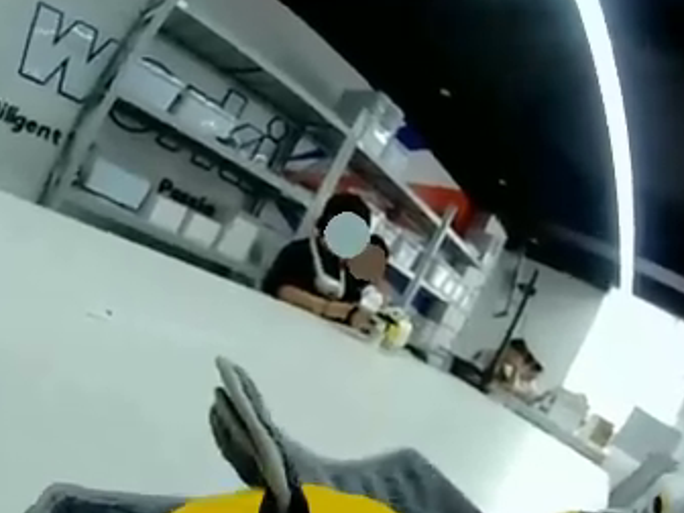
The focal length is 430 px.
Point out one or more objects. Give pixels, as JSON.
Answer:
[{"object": "grey towel", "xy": [404, 501]}]

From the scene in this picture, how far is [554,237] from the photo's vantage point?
17.251 feet

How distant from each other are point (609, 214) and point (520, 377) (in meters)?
2.034

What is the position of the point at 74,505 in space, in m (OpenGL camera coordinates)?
(-0.116, -0.110, -0.140)

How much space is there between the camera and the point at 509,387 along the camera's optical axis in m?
3.540

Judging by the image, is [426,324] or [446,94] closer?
[446,94]

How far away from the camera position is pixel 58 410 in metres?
0.234

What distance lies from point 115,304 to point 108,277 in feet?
0.401

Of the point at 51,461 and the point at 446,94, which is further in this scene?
the point at 446,94

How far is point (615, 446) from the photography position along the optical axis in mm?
4484

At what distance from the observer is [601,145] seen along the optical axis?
3.098 meters

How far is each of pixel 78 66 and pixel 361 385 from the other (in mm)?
2412

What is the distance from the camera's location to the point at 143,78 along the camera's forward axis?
6.885 ft

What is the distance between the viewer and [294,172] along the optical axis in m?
3.262

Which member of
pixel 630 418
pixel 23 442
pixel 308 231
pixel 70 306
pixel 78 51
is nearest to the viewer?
pixel 23 442

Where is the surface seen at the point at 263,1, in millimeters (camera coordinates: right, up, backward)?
(-493, 1871, -2716)

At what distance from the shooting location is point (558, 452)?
1328 mm

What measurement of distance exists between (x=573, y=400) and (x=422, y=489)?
3.536 metres
